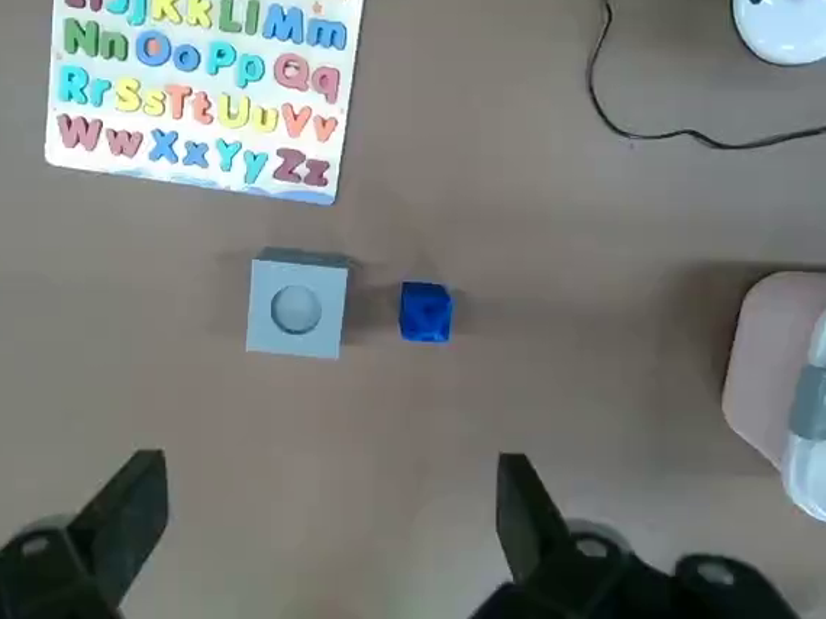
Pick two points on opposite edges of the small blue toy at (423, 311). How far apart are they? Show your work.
Actual size ≈ 4.9 cm
Edge pixels: (400, 310), (450, 314)
Size in pixels = √((450 - 400)² + (314 - 310)²) = 50 px
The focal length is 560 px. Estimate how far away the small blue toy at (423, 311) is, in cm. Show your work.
Distance from the camera = focal length · actual size / size in pixels = 560 · 4.9 / 50 = 54.9 cm
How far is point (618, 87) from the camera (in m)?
0.578
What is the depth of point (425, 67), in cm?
56.8
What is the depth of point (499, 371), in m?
0.638
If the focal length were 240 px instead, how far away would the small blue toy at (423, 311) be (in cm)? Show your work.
Distance from the camera = focal length · actual size / size in pixels = 240 · 4.9 / 50 = 23.5 cm
